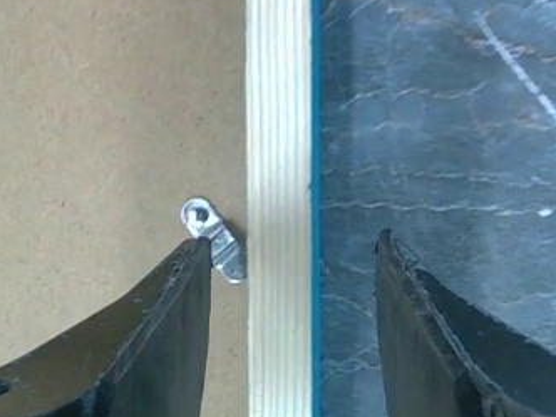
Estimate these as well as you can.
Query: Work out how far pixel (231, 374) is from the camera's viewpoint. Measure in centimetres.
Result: Roughly 18.8 centimetres from the viewpoint.
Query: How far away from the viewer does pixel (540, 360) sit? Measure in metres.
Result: Looks like 0.085 metres.
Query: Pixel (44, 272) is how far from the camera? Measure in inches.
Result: 7.6 inches or so.
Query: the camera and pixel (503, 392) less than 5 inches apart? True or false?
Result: True.
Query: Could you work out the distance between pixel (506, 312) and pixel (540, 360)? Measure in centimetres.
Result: Roughly 9.7 centimetres.
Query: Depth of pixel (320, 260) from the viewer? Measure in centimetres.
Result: I'd estimate 18.2 centimetres.
